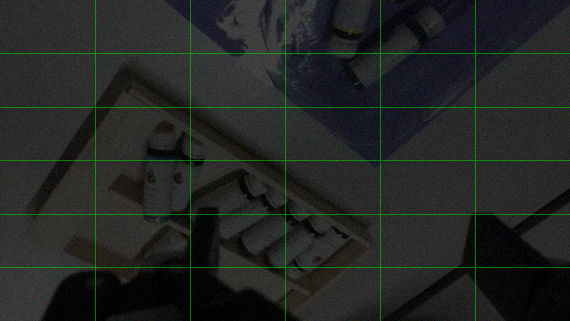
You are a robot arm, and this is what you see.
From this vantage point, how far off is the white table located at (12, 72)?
34.5 centimeters
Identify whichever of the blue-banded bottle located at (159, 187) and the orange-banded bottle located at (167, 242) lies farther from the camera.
the orange-banded bottle
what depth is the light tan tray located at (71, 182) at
37.5 centimeters
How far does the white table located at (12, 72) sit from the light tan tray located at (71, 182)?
9.6 centimeters
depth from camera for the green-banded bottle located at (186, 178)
39.3 centimeters
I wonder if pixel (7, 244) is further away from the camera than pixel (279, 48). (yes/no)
yes
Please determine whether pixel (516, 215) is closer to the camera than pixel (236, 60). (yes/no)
no
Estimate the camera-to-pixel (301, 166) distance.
43.6 centimeters
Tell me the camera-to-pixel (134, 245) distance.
45.7 centimeters
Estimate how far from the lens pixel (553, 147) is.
46.7 centimeters
